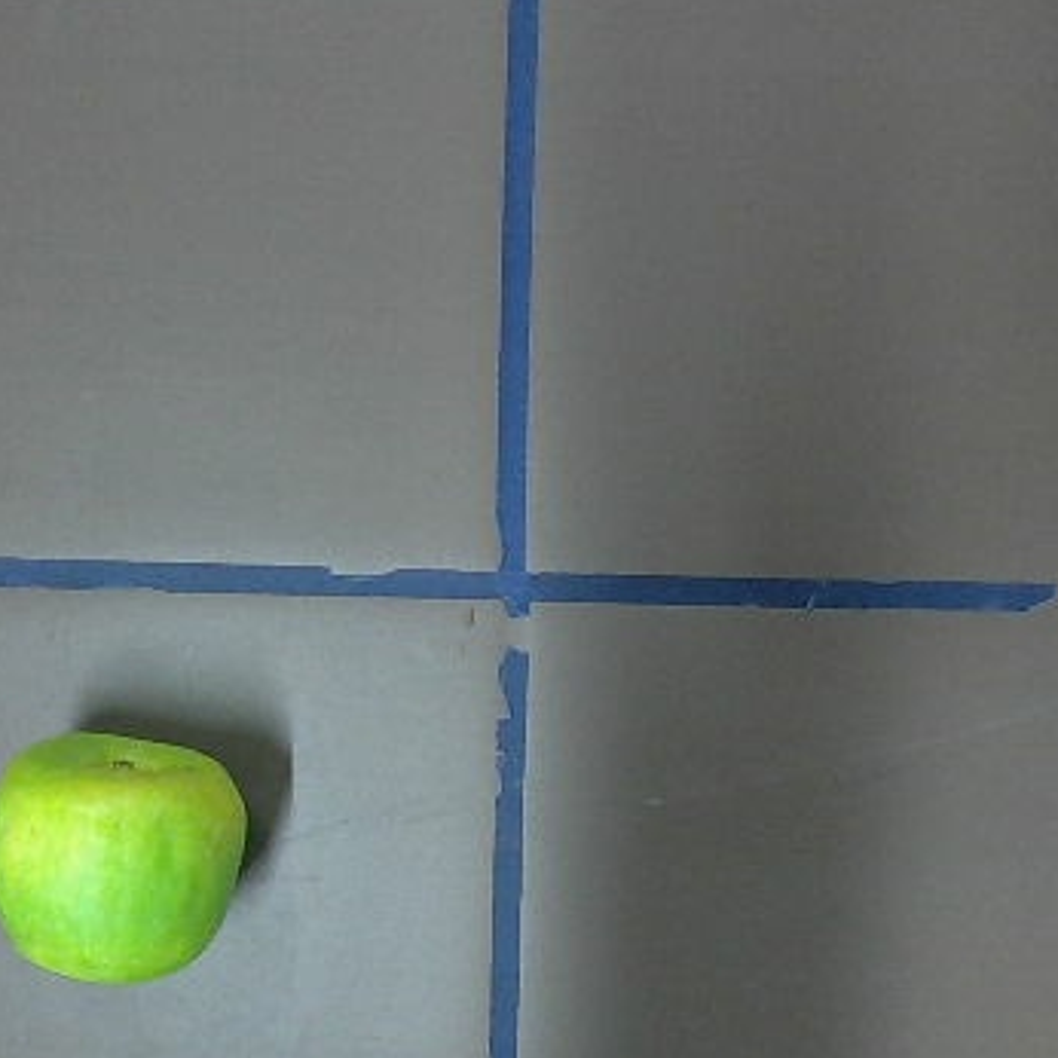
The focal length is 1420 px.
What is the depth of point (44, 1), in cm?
46.2
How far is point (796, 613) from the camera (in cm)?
48.3
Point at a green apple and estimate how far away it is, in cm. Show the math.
Position in the image: (114, 836)
Endpoints: (88, 981), (132, 737)
Span in pixels = √((132 - 88)² + (981 - 737)²) = 248 px
Physical span ≈ 7.7 cm
Depth = focal length · physical span / span in pixels = 1420 · 7.7 / 248 = 44.1 cm
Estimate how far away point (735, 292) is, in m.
0.471
